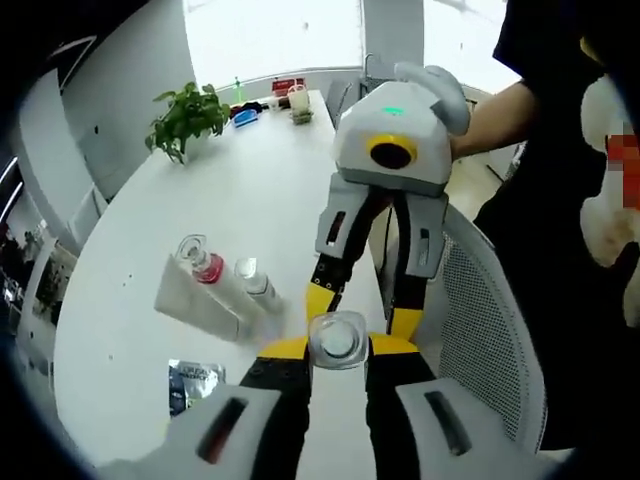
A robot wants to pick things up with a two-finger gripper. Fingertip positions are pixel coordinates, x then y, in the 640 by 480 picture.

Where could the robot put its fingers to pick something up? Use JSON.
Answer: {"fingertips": [[246, 305], [263, 257]]}

